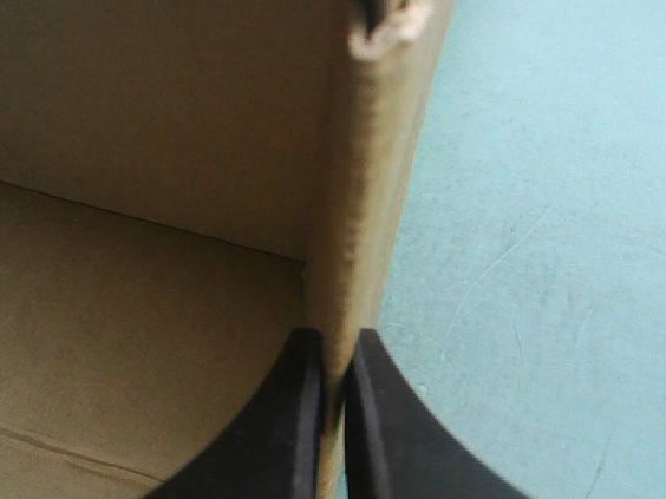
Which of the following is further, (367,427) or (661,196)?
(661,196)

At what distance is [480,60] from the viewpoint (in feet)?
1.13

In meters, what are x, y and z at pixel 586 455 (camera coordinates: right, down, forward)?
(0.093, 0.076, 0.223)

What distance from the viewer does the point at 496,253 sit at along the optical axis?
0.884 feet

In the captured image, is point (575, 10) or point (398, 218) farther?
point (575, 10)

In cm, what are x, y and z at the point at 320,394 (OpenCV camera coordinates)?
(-0.2, 2.4, 9.7)

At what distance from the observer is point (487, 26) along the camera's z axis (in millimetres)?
362

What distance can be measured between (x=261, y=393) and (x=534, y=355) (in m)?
0.18

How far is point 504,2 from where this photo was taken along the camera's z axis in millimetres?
377

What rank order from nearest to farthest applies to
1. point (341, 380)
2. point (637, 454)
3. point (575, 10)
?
1. point (341, 380)
2. point (637, 454)
3. point (575, 10)

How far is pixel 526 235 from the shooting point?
10.89 inches

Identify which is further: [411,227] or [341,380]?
[411,227]

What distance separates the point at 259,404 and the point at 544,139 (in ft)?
0.88

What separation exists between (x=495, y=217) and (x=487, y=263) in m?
0.03

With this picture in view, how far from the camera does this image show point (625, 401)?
0.23 meters

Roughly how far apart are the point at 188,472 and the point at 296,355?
36 mm

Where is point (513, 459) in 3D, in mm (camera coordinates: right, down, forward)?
(66, 77, 220)

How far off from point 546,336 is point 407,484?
0.20 meters

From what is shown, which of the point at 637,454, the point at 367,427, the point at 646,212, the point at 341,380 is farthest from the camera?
the point at 646,212

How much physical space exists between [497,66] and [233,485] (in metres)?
0.32

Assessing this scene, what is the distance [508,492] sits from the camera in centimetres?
6.9

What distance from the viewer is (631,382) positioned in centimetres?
24.0

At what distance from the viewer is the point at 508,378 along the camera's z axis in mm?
237
